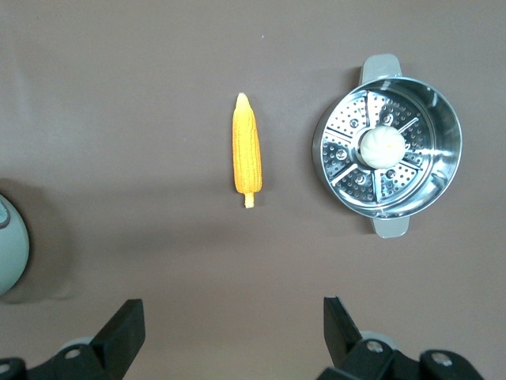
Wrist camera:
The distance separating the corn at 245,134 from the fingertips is 16.3 inches.
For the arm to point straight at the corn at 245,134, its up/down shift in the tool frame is 4.5 inches up.
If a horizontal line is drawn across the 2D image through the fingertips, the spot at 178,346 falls below it.
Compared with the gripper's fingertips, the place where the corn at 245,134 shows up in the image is higher.
